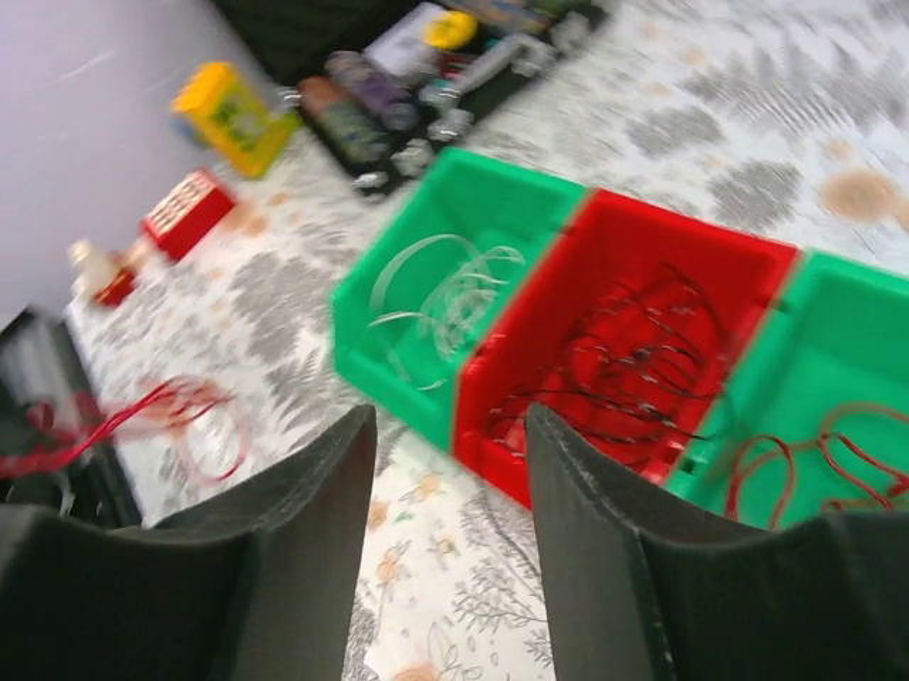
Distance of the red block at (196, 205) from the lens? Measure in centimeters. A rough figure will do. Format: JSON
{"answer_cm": 59}
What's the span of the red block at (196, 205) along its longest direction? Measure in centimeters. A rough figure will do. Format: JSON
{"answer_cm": 9}
